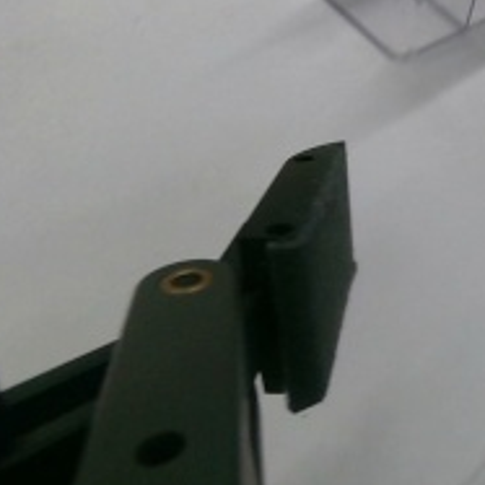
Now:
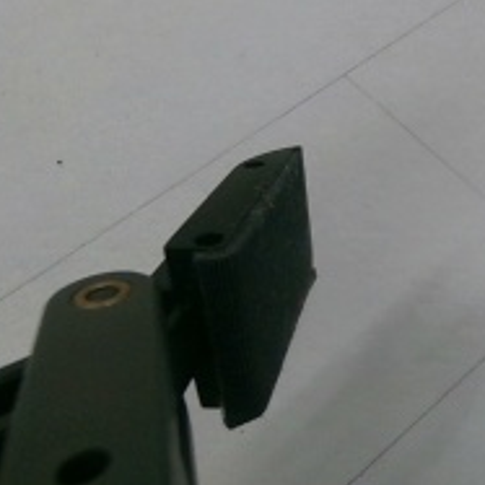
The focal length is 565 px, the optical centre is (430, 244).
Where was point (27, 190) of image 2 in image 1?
out of view
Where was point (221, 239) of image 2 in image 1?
on the gripper
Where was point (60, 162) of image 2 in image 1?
out of view
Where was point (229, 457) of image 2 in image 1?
out of view
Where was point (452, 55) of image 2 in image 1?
out of view
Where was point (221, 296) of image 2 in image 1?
on the gripper
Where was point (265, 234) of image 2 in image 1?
on the gripper
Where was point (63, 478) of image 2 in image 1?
on the gripper
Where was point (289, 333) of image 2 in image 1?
on the gripper
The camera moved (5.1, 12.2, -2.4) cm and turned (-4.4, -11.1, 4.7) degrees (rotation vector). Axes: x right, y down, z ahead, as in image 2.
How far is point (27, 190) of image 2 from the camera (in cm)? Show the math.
Match in image 1: out of view, so can't triangulate
Depth ≈ 15.7 cm
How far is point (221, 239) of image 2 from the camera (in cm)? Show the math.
Match in image 1: it moves with the camera, so can't triangulate
Depth ≈ 8.1 cm
